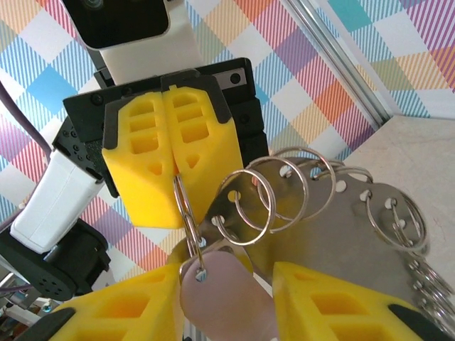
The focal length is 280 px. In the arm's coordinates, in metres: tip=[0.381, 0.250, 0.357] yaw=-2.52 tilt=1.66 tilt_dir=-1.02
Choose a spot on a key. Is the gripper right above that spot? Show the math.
Key: at (226, 299)
Where the gripper would land: (228, 276)
Gap right in the image ≈ -0.001 m
Gap up in the image ≈ -0.009 m
Image right, in the arm's axes = (cos(yaw), sin(yaw)) = (cos(-2.52), sin(-2.52)) = (-0.813, -0.582)
Image up, in the arm's axes = (-sin(yaw), cos(yaw)) = (0.582, -0.813)
Move = gap right · image right + gap up · image up = -0.001 · (-0.813, -0.582) + (-0.009) · (0.582, -0.813) = (-0.004, 0.008) m
Goal = tip + move = (0.381, 0.250) + (-0.004, 0.008) = (0.377, 0.258) m
Distance to move = √((-0.004)² + 0.008²) = 0.009 m
Lined up (within 0.02 m)? 0.009 < 0.02, so yes
